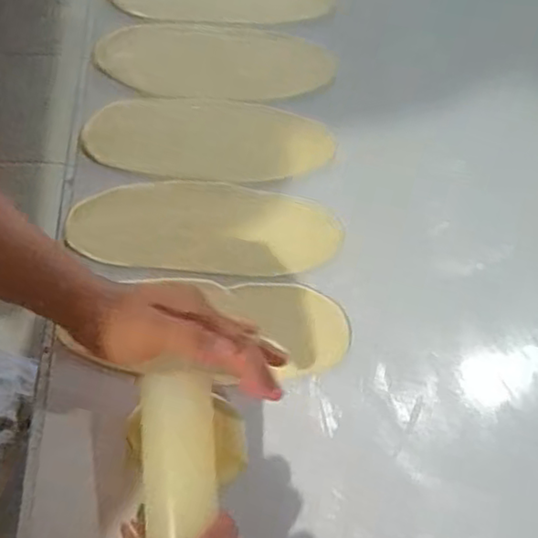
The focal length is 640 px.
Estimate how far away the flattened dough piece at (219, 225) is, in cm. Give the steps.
Opposite edges: (66, 221), (342, 237)
True span ~ 24.7 cm
Span in pixels = sqrt((342 - 66)**2 + (237 - 221)**2) = 276 px
Depth = focal length * true span / span in pixels = 640 * 24.7 / 276 = 57.3 cm
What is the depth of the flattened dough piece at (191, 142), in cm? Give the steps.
Opposite edges: (79, 135), (334, 148)
True span ~ 24.1 cm
Span in pixels = sqrt((334 - 79)**2 + (148 - 135)**2) = 255 px
Depth = focal length * true span / span in pixels = 640 * 24.1 / 255 = 60.5 cm
